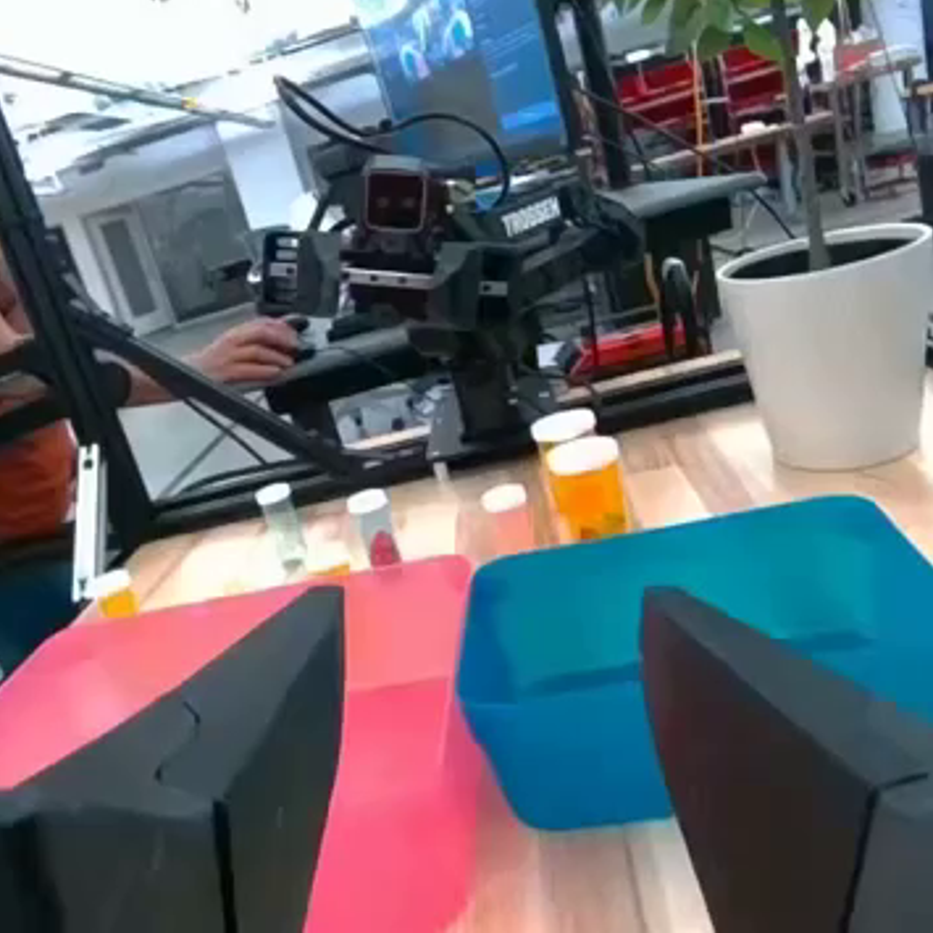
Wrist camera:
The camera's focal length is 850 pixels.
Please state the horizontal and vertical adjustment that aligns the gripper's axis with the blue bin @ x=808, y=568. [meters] right by 0.183 m; down by 0.133 m
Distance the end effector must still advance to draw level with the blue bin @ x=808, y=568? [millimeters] 264 mm
